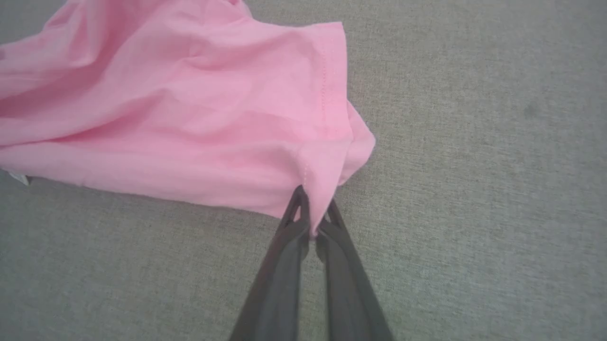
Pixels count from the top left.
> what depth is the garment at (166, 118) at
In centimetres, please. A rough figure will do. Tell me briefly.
15 centimetres, roughly.
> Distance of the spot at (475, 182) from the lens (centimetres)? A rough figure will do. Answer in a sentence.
It's roughly 13 centimetres from the lens.
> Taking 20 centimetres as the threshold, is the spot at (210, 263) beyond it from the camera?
No
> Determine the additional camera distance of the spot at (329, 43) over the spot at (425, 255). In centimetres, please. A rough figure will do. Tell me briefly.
3 centimetres.
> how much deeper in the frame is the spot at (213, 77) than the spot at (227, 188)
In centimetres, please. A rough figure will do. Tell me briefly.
Just about 2 centimetres.
